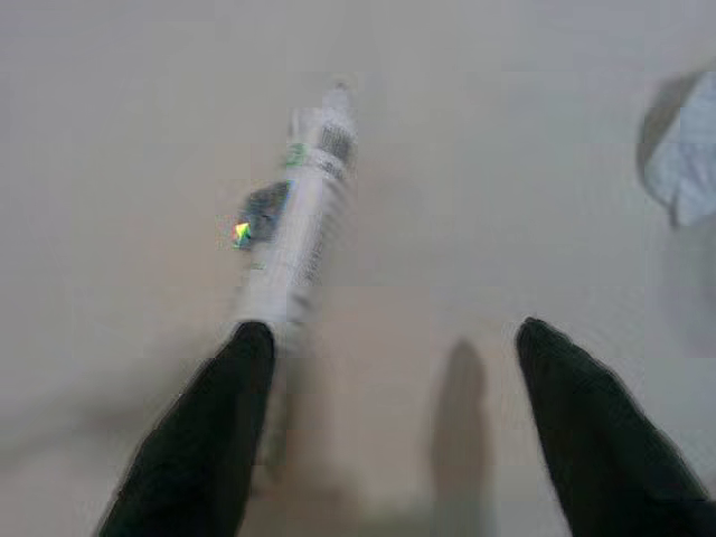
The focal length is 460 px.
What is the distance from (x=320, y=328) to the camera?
0.130 m

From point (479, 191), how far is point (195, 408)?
11.2 centimetres

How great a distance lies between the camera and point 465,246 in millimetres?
140

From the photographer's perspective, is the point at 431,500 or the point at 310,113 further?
the point at 310,113

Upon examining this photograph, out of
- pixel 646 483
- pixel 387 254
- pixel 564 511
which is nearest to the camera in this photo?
pixel 646 483

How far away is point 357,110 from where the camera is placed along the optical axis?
160 millimetres

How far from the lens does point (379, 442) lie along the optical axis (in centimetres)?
11.8

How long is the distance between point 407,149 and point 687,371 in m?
0.107

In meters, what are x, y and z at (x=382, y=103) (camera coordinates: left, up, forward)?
(-0.008, 0.059, 0.161)

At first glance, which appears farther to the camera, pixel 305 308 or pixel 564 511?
pixel 305 308

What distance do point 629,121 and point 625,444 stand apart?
5.21 inches

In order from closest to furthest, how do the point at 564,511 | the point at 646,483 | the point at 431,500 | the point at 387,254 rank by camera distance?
the point at 646,483 → the point at 564,511 → the point at 431,500 → the point at 387,254

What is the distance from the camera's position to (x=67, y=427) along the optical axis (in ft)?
0.392

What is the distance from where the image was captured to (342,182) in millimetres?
147

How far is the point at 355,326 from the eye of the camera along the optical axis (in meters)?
0.131

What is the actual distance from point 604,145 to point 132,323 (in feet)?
0.536

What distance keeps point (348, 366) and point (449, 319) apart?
32 mm

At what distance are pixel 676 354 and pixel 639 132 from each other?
78mm

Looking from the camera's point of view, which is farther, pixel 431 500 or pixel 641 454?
pixel 431 500

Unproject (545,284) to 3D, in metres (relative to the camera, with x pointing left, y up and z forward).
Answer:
(-0.055, -0.005, 0.135)

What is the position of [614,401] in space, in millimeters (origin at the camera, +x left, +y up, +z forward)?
(-41, -21, 73)

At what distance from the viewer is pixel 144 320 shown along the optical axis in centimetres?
13.2

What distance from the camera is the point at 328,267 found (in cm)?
13.7
